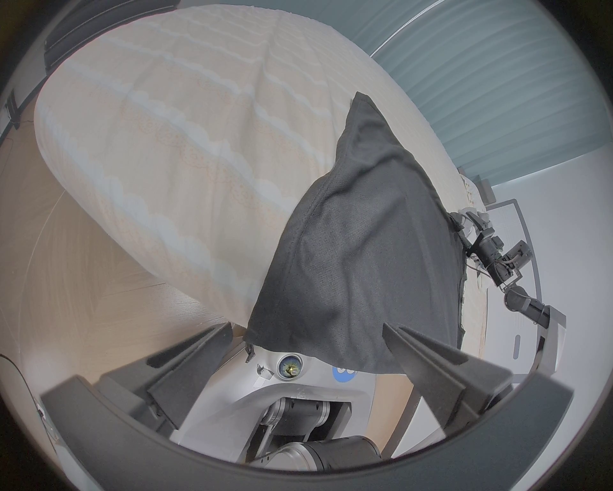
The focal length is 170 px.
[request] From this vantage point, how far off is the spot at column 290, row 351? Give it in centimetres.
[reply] 12.9 cm
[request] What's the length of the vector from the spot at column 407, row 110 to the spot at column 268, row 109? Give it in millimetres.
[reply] 754 mm
